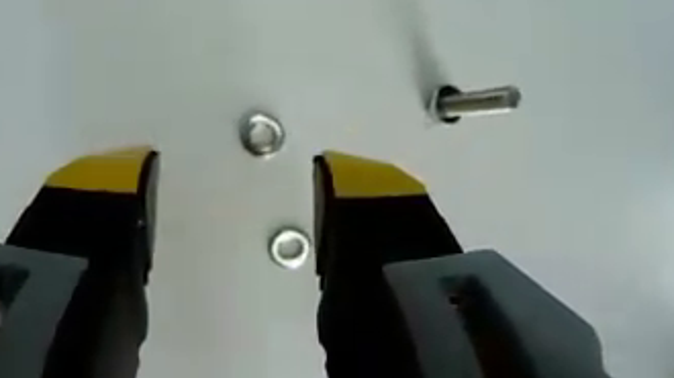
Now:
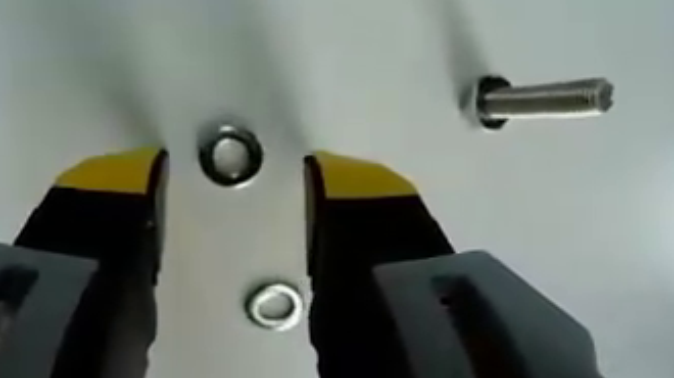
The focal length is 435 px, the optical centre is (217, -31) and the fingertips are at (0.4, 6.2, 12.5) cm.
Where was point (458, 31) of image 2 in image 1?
[423, 54]
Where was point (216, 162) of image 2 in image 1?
[252, 138]
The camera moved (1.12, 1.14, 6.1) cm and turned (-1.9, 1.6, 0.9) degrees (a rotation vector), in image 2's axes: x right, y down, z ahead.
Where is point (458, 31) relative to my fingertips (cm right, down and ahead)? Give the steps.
Match in image 1: (423, 54)
Lens distortion: significant, but it mostly cancels in the depth
Without the rotation = (423, 54) rotated by (1.9, -1.6, -0.9) degrees = (408, 35)
Disparity in x = 408 - 458 = -50 px
Pixels from centre = 408 - 217 = 191 px
Depth = (focal length * move right - pixels from centre * move ahead) / disparity = (435 * 1.12 - 191 * 6.1) / (-50) = (487.2 - 1165.1) / (-50) = -677.9 / (-50) = 13.6 cm
Right of the camera ≈ 8.5 cm
Down from the camera ≈ 2.2 cm
Offset = (right, down, depth) - fingertips = (8.5, 2.2, 13.6) - (0.4, 6.2, 12.5) = (8.1, -4.0, 1.1) cm
Would the fingertips close on that exact spot? no
